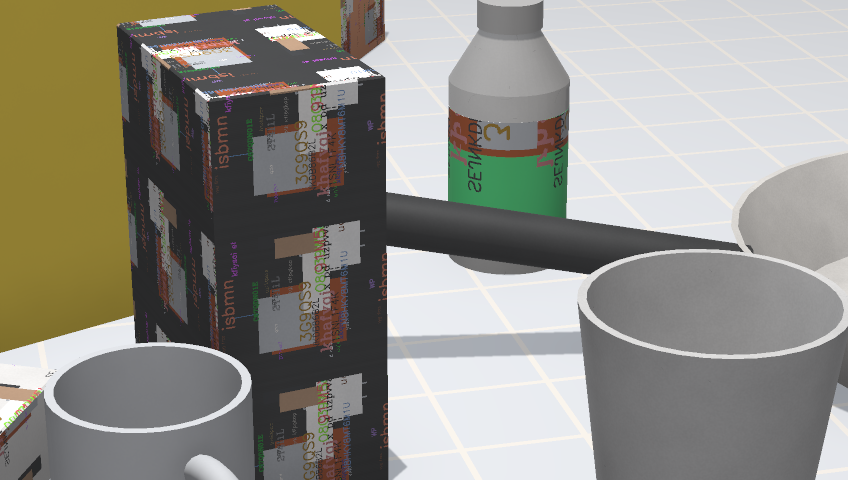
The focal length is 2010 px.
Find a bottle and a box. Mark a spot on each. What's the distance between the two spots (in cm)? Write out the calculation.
Bottle: at (508, 121), depth: about 90.0 cm
Box: at (265, 224), depth: about 68.5 cm
Offset in the image plane: about 10.4 cm
Depth offset = 90.0 - 68.5 = 21.5 cm
Distance = sqrt(offset in the image plane^2 + depth offset^2) = sqrt(10.4^2 + 21.5^2) = 23.9 cm
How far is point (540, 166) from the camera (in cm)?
91.1
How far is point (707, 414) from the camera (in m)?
0.61
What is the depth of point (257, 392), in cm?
70.6
